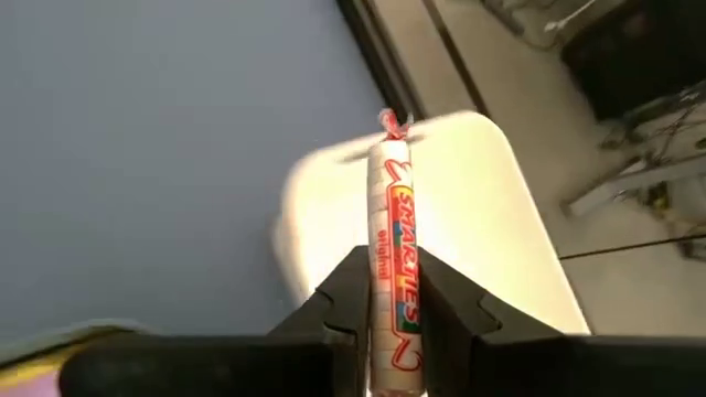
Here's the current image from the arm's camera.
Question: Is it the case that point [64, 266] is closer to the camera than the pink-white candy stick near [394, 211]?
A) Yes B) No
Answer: B) No

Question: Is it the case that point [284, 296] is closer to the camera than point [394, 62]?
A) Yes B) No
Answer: A) Yes

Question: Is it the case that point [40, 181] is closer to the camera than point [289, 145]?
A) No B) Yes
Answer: B) Yes

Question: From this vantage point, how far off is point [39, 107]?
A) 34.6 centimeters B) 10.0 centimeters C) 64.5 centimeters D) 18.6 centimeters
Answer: D) 18.6 centimeters

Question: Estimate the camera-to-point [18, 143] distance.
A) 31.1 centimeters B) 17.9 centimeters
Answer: B) 17.9 centimeters

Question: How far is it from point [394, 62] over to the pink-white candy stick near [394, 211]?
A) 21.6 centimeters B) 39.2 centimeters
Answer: A) 21.6 centimeters

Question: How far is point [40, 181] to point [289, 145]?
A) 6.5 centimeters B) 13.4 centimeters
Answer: B) 13.4 centimeters

